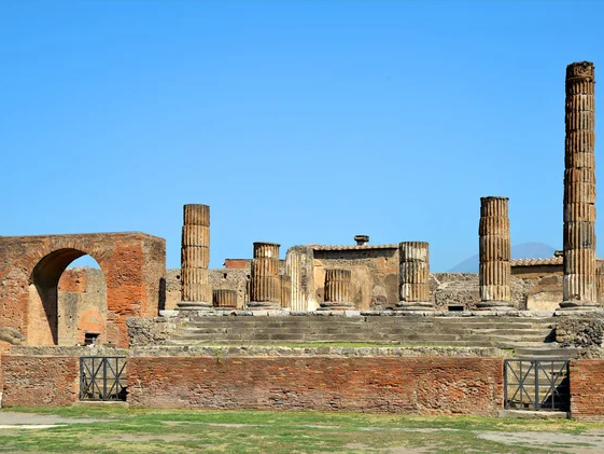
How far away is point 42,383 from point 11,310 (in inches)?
285

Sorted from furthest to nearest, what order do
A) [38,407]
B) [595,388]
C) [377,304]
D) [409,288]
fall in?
1. [377,304]
2. [409,288]
3. [38,407]
4. [595,388]

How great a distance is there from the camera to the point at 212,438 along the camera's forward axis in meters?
12.1

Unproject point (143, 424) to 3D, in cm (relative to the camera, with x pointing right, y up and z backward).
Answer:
(-216, -269, -1388)

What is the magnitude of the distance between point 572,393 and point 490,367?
124 cm

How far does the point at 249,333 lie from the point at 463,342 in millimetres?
4244

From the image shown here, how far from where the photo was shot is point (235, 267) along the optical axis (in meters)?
38.5

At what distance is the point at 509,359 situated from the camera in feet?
49.2

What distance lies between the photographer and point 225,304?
24388 millimetres

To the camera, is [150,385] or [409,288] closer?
[150,385]

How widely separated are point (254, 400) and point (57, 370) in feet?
11.9

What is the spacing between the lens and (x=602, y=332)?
17870 mm

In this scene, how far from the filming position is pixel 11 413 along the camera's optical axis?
16.7m

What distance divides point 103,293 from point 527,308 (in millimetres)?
14291

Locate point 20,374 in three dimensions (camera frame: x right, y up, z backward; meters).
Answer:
(-4.83, -2.54, -17.53)

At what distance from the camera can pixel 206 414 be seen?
1533 centimetres

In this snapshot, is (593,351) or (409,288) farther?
(409,288)

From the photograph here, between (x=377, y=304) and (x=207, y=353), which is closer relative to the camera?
(x=207, y=353)

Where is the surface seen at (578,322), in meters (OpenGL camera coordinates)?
(4.89, -1.69, -17.94)

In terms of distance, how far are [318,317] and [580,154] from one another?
624 centimetres

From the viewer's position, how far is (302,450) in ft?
36.1

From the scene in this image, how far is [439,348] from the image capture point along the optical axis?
15.7 metres

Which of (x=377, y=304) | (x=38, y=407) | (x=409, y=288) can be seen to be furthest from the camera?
(x=377, y=304)
